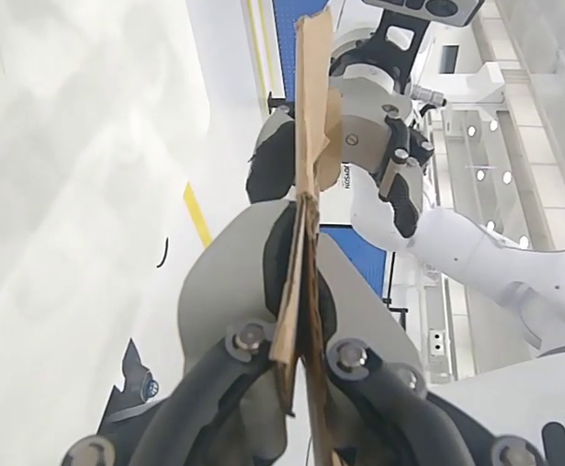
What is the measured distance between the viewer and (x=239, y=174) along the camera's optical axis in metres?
2.903

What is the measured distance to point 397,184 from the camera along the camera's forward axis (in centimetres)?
27.8

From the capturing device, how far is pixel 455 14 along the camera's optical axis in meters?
0.241

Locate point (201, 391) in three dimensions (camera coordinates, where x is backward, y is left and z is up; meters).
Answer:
(-0.080, 0.015, -0.029)

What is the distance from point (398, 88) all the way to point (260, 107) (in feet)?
10.373

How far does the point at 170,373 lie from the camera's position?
2.008 m

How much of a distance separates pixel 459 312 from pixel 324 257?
5266mm

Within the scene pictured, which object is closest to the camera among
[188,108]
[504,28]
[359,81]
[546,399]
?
[359,81]

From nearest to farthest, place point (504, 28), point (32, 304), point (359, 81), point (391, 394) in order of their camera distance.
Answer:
point (391, 394), point (359, 81), point (32, 304), point (504, 28)

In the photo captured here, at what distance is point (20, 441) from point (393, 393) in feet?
1.153

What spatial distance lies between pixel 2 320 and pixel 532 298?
59.9 cm

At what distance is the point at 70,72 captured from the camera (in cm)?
37.2

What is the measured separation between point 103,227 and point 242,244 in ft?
1.173

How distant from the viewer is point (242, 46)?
2.916 meters

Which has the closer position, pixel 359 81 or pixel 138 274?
pixel 359 81

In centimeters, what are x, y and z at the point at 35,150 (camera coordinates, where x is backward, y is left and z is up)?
(-33.6, 18.5, 6.2)

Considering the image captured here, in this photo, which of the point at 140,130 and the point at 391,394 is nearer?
the point at 391,394

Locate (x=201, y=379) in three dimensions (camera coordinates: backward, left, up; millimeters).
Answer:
(-82, 15, -27)

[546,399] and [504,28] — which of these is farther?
[504,28]

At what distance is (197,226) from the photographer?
2.266 m

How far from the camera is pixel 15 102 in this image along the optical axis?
0.314 m

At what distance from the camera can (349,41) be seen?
13.38 inches

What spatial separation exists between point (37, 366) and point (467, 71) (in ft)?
22.242
